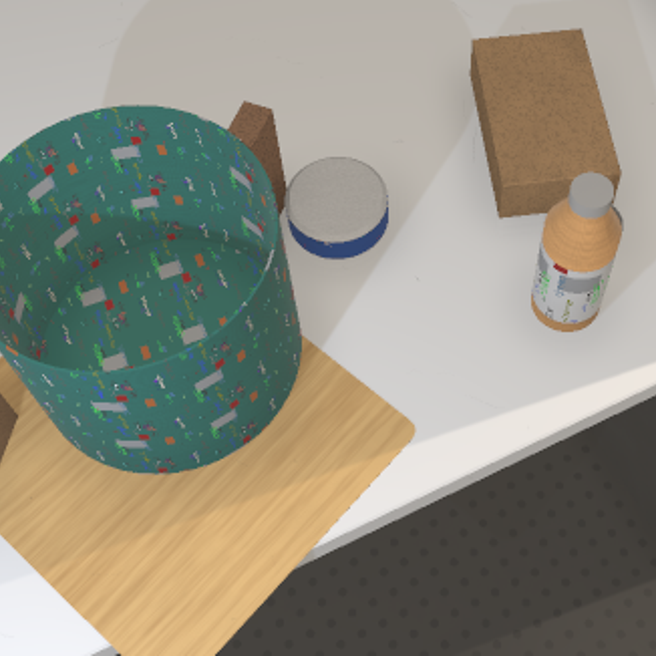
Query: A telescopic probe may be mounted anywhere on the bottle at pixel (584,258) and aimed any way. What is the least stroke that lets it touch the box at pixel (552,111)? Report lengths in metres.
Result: Approx. 0.058 m.
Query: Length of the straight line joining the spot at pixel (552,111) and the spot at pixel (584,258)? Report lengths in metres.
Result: Approx. 0.194 m.
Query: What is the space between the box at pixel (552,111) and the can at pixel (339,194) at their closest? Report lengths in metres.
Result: Approx. 0.092 m.
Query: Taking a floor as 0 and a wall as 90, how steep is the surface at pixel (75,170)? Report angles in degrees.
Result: Approx. 90°.
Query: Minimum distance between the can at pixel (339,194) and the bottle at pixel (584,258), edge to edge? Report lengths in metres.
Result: Approx. 0.133 m.
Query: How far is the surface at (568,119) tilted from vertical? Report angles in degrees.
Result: Approx. 90°.
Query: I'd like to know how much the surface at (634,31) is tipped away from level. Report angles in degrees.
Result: Approx. 0°.
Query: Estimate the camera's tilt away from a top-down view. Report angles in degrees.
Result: Approx. 28°.
